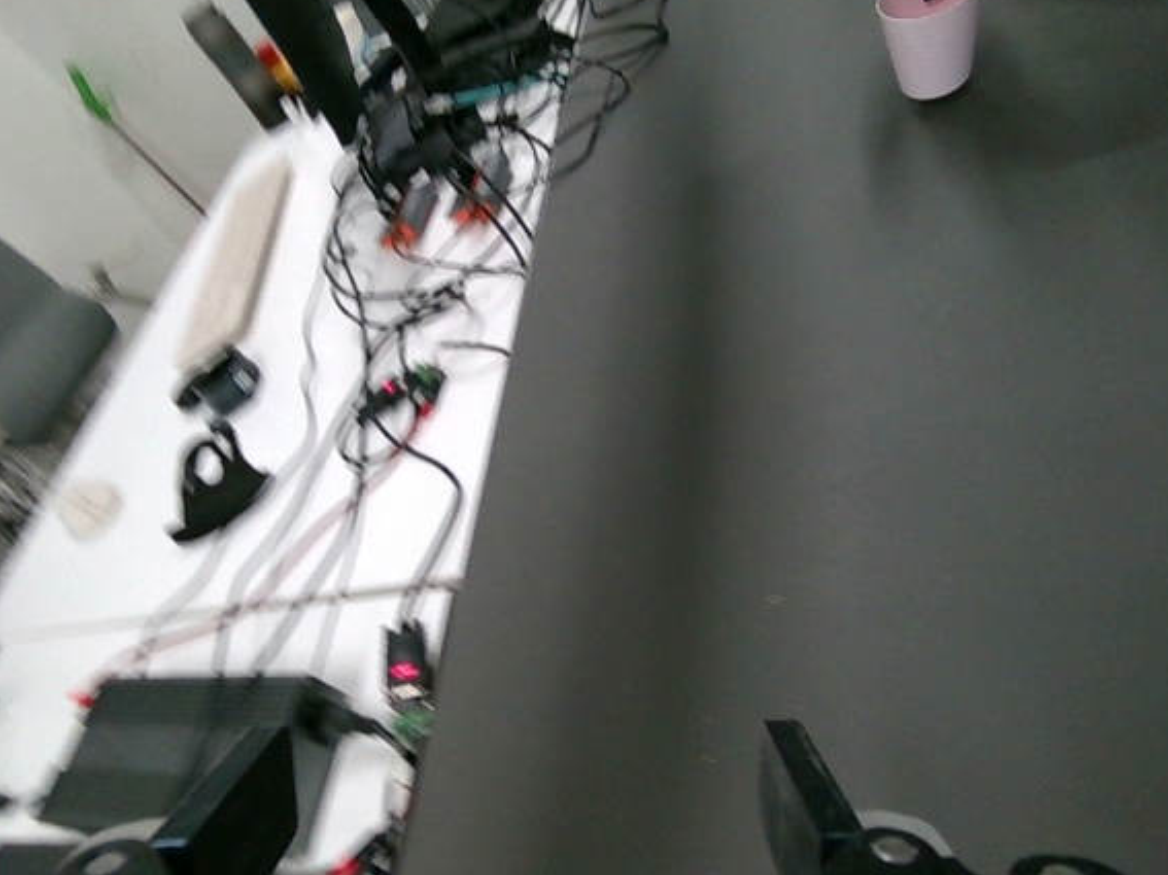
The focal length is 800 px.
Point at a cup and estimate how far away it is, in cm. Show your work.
Pixel: (930, 31)
Opposite edges: (884, 36), (975, 36)
Apparent size = 975 - 884 = 91 px
True size ≈ 7.2 cm
Depth = focal length × true size / apparent size = 800 × 7.2 / 91 = 63.3 cm
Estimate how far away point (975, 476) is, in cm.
49.3
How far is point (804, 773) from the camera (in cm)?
12.7
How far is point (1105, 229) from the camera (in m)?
0.55
